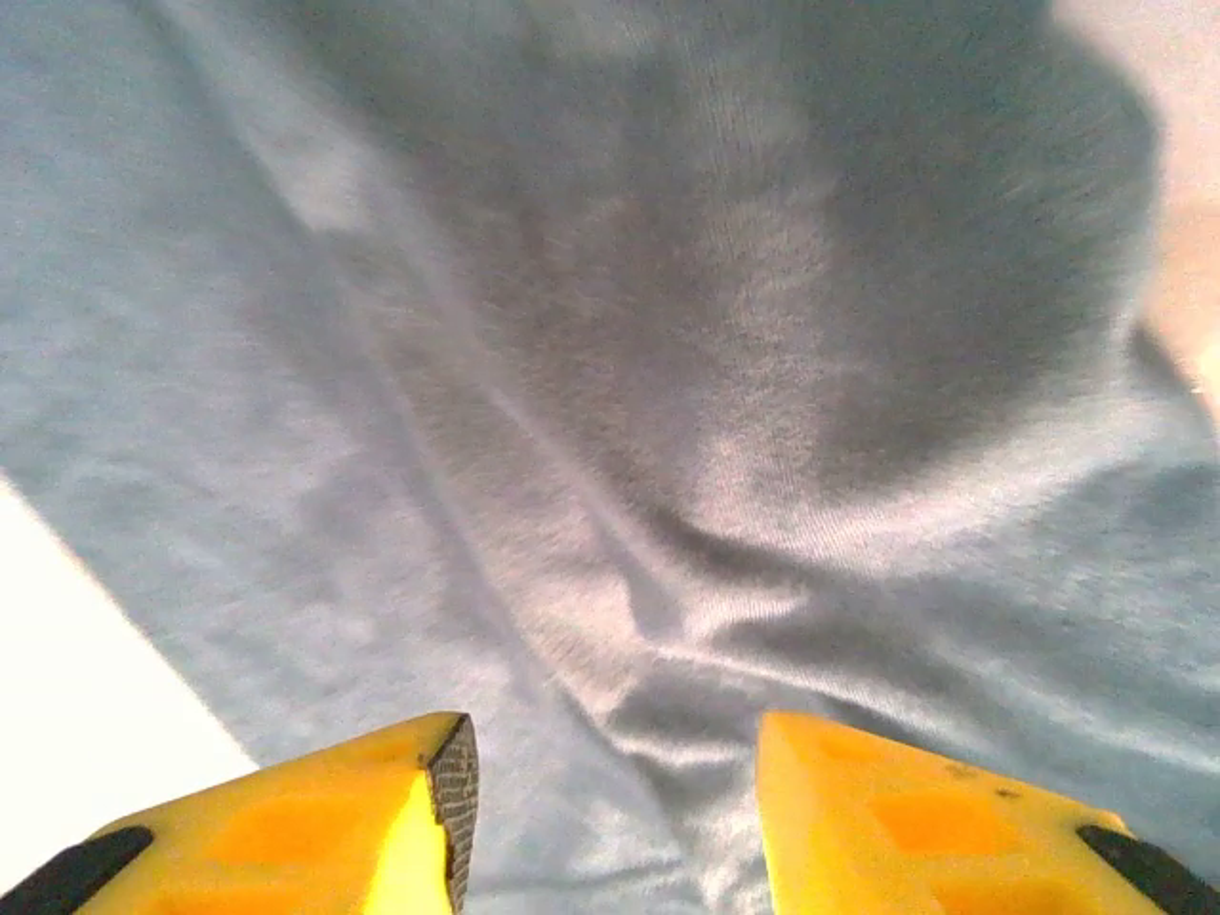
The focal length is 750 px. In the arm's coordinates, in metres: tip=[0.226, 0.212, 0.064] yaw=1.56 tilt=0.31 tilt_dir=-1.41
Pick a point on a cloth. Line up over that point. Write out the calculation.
Cloth: at (612, 380)
Spot straight below the gripper: (702, 516)
Offset right in the picture: about -0.018 m
Offset up in the picture: about 0.026 m
Picture right, in the arm's axes = (cos(yaw), sin(yaw)) = (cos(1.56), sin(1.56)) = (0.011, 1.000)
Picture up, in the arm's axes = (-sin(yaw), cos(yaw)) = (-1.000, 0.011)
Move = offset right * picture right + offset up * picture up = -0.018 * (0.011, 1.000) + 0.026 * (-1.000, 0.011) = (-0.026, -0.018) m
Goal = tip + move = (0.226, 0.212) + (-0.026, -0.018) = (0.200, 0.194) m
Length of the move = sqrt((-0.026)^2 + (-0.018)^2) = 0.032 m
Lined up before the move (within 0.02 m)? 0.032 >= 0.02, so no
